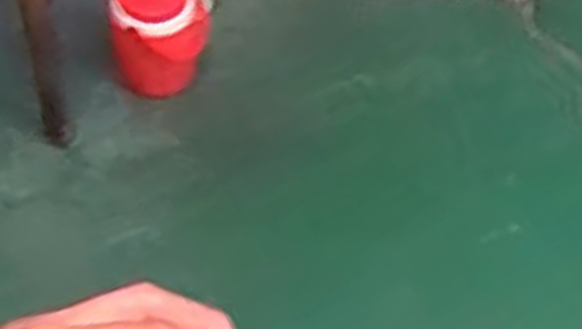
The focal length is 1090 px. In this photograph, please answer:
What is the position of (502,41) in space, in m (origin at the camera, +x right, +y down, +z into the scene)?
(0.341, -0.198, 1.773)

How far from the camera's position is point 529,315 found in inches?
60.44

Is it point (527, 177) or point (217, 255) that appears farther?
point (527, 177)

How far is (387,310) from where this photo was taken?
4.967 ft

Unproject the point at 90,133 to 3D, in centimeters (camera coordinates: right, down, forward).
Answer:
(-29.5, -4.6, 159.2)

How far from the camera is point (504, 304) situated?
154.0 centimetres

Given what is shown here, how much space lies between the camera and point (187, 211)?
149.3 cm

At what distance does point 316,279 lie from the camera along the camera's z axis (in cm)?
151.2

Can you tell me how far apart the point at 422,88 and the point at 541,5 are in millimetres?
286

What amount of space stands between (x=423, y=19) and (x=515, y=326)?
530 millimetres

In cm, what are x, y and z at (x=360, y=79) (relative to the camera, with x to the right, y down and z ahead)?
(10.6, -12.9, 165.5)

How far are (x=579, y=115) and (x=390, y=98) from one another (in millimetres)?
305

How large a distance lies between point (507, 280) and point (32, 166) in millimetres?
696

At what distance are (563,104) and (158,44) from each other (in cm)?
65.0

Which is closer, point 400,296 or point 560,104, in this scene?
point 400,296

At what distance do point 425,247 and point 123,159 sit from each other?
0.451 metres

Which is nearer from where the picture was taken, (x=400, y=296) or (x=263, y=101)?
(x=400, y=296)

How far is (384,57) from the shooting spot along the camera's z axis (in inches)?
67.54

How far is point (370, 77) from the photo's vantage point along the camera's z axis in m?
1.670

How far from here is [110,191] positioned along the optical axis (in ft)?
5.056

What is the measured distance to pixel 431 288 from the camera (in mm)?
1534
